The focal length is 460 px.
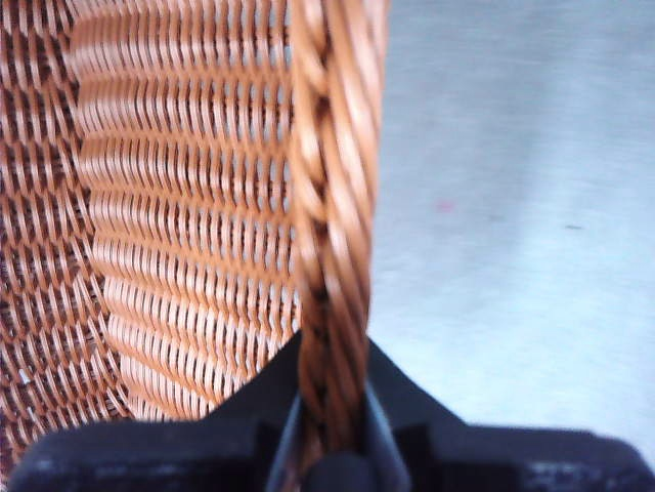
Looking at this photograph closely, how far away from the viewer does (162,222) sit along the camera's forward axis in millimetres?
208

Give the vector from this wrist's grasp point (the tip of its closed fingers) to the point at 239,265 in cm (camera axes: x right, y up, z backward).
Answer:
(-3.9, 1.7, -5.6)

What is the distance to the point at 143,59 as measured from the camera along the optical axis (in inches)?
7.91

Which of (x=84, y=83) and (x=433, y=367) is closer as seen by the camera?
(x=84, y=83)

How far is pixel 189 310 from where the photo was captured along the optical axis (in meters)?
0.206

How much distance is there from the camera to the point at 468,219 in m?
0.345

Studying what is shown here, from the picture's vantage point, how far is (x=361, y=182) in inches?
3.30

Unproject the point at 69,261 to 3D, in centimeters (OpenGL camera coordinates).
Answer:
(-13.9, -0.9, -24.1)

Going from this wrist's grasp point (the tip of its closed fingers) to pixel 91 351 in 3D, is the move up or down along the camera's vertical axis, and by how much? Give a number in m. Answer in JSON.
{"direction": "down", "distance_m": 0.031}

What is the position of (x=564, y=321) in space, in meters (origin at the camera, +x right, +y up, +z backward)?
(0.168, -0.056, -0.341)

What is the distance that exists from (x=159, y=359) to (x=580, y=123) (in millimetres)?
316

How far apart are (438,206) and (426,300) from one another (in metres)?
0.072

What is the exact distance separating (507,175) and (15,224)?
30.8cm

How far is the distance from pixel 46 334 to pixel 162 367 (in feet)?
0.231

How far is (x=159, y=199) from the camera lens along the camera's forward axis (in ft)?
0.683

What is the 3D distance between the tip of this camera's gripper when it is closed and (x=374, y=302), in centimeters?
22.6

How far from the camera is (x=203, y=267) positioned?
200mm

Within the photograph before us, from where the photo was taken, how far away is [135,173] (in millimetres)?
212

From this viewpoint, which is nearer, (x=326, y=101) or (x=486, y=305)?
(x=326, y=101)

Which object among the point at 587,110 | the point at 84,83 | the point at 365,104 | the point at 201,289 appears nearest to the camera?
the point at 365,104

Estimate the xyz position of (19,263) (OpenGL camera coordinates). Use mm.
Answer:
(-157, -10, -231)

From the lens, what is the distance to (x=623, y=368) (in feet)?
1.108

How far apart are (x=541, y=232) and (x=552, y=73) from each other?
11.4 centimetres

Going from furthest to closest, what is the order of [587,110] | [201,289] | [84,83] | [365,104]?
[587,110] → [84,83] → [201,289] → [365,104]

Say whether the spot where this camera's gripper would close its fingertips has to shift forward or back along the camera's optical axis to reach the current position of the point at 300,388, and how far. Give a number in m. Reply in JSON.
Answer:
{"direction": "back", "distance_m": 0.043}

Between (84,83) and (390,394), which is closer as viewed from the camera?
(390,394)

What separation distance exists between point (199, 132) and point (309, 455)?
5.50 inches
